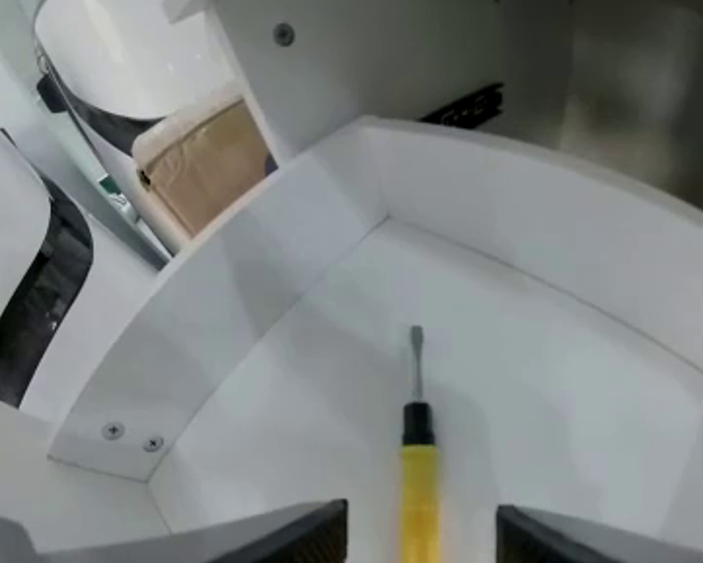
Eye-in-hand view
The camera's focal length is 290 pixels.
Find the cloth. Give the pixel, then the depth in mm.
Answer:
This photo doesn't show any cloth.
Check whether point (211, 336) lies at a greater depth than point (518, 386). Yes or no?
Answer:
Yes
How far back from point (409, 425) is point (314, 400) along the optical axis?
Answer:
40mm farther.
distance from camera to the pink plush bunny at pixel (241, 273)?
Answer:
I can't find the pink plush bunny in this picture.
